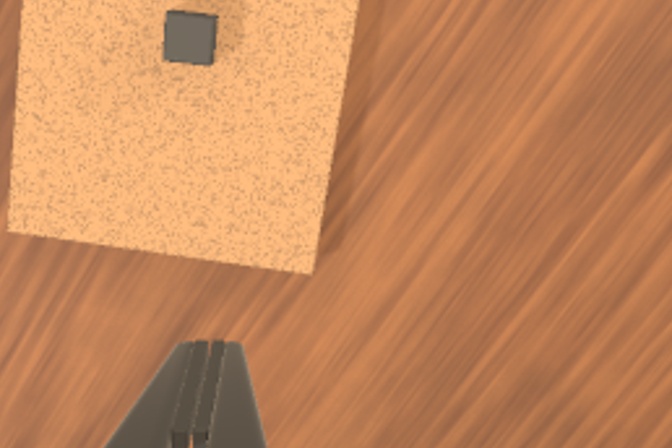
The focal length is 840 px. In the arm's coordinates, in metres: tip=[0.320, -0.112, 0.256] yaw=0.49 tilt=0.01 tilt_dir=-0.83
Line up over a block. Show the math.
Block: at (188, 37)
Spot straight below the gripper: (258, 122)
Gap right in the picture ~ -0.028 m
Gap up in the picture ~ 0.040 m
Picture right, in the arm's axes = (cos(yaw), sin(yaw)) = (cos(0.49), sin(0.49)) = (0.882, 0.471)
Picture up, in the arm's axes = (-sin(yaw), cos(yaw)) = (-0.471, 0.882)
Move = gap right * picture right + gap up * picture up = -0.028 * (0.882, 0.471) + 0.040 * (-0.471, 0.882) = (-0.044, 0.022) m
Target = tip + move = (0.320, -0.112) + (-0.044, 0.022) = (0.276, -0.090) m
Length of the move = sqrt((-0.044)**2 + 0.022**2) = 0.049 m
Lined up already (within 0.02 m)? 0.049 >= 0.02, so no
